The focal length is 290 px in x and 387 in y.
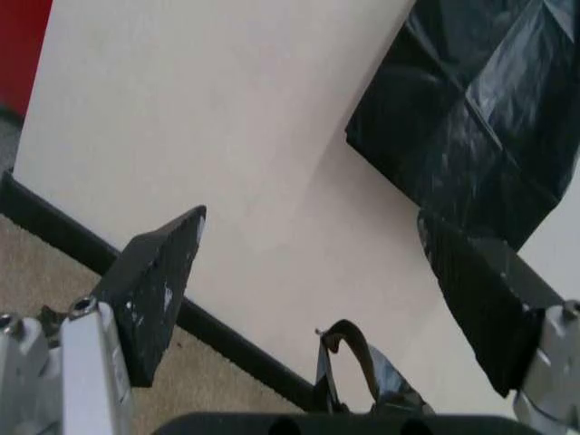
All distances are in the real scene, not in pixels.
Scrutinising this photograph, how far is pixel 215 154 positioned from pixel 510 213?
0.447 meters

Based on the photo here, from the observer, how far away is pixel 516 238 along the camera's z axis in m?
0.435

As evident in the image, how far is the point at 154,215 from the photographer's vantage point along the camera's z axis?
0.499 meters

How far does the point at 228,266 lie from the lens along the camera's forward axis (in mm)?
531

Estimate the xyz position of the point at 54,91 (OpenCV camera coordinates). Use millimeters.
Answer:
(-348, -143, 434)

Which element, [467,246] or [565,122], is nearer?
[467,246]

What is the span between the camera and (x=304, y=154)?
0.462 meters

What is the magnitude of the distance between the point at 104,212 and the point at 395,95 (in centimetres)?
48.0

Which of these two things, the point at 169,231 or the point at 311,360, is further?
the point at 311,360

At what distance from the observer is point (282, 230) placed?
506 mm

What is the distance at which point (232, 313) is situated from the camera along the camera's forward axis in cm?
56.4

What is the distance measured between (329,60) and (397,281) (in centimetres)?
31.5

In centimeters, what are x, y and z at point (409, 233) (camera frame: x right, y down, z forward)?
(20.8, 1.7, 50.8)

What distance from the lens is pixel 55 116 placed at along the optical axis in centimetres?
44.6

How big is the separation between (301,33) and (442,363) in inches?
21.58

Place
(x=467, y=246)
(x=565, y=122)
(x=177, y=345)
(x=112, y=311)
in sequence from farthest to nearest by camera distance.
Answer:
(x=177, y=345) > (x=565, y=122) > (x=467, y=246) > (x=112, y=311)

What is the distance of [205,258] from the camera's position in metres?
0.525

